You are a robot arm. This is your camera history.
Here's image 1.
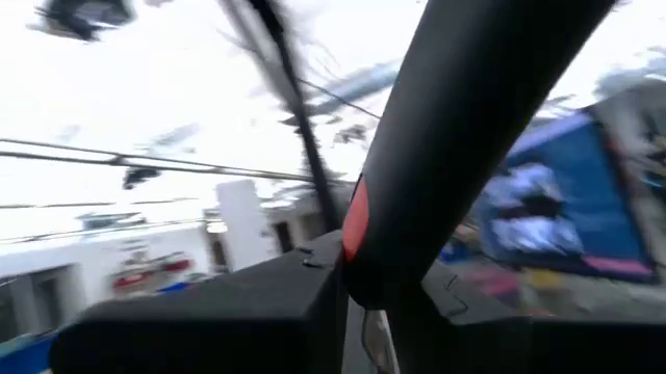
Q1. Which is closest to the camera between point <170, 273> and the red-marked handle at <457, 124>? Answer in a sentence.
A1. Checking point <170, 273> against the red-marked handle at <457, 124>, the one with less depth is the red-marked handle at <457, 124>.

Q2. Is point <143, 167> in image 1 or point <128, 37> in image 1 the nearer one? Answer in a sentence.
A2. Comparing how far point <143, 167> in image 1 and point <128, 37> in image 1 are from the camera, the nearer is point <128, 37> in image 1.

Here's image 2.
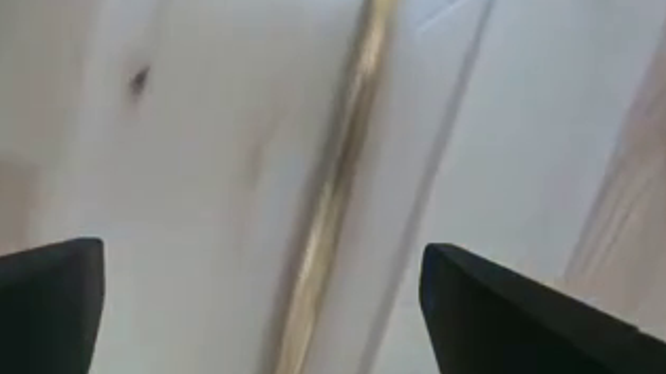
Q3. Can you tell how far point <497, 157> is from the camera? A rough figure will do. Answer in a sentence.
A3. Point <497, 157> sits 0.2 m from the camera.

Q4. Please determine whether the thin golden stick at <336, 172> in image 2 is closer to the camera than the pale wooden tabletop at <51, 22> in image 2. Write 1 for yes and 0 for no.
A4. 0

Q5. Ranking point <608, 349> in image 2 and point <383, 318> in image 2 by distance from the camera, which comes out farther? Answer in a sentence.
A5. Between point <608, 349> in image 2 and point <383, 318> in image 2, the greater distance from the camera belongs to point <383, 318> in image 2.

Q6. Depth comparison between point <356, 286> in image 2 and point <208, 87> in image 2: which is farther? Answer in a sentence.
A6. Between point <356, 286> in image 2 and point <208, 87> in image 2, the more distant from the lens is point <356, 286> in image 2.

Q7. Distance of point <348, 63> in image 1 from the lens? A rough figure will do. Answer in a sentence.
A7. The depth of point <348, 63> in image 1 is 3.4 m.

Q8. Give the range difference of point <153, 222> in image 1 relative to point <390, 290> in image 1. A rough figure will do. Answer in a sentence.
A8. Relative to point <390, 290> in image 1, point <153, 222> in image 1 is further back by 4.3 m.

